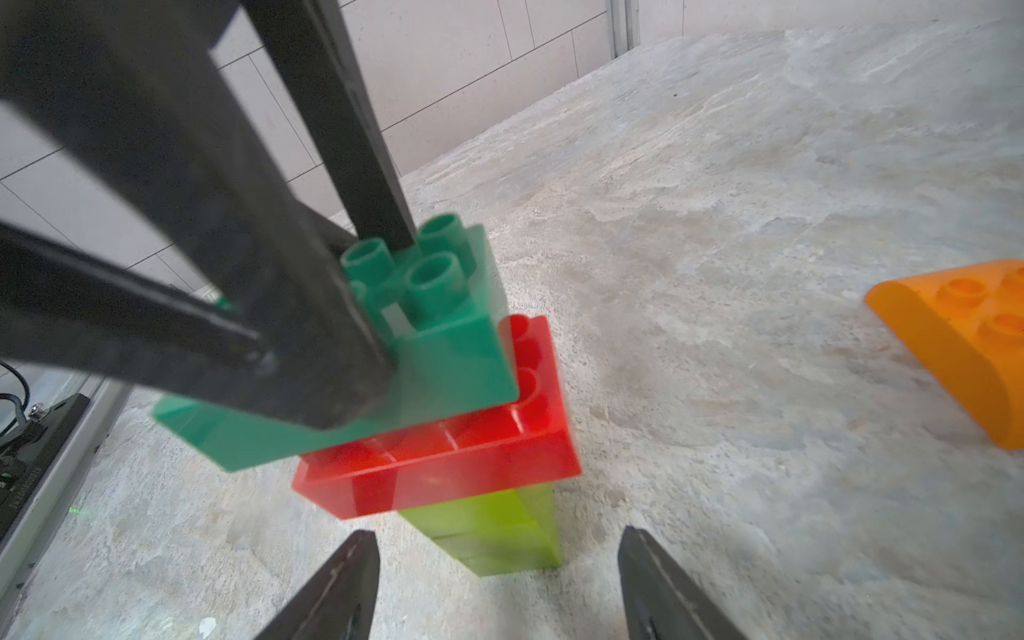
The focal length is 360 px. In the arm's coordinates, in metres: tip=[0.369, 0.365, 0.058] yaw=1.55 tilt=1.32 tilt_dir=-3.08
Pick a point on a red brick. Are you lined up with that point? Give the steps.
Red brick: at (471, 465)
Going straight down, the gripper lands at: (498, 543)
Gap right in the picture ≈ 0.005 m (as if seen from straight overhead; perspective puts the point's pixel left of the landing spot)
Gap up in the picture ≈ 0.001 m
Picture right, in the arm's axes = (cos(yaw), sin(yaw)) = (cos(1.55), sin(1.55)) = (0.021, 1.000)
Picture up, in the arm's axes = (-sin(yaw), cos(yaw)) = (-1.000, 0.021)
Move = gap right × picture right + gap up × picture up = 0.005 × (0.021, 1.000) + 0.001 × (-1.000, 0.021) = (-0.001, 0.005) m
Target = tip + move = (0.369, 0.365) + (-0.001, 0.005) = (0.368, 0.370) m
Distance to move = √((-0.001)² + 0.005²) = 0.005 m
Lined up (within 0.02 m)? 0.005 < 0.02, so yes
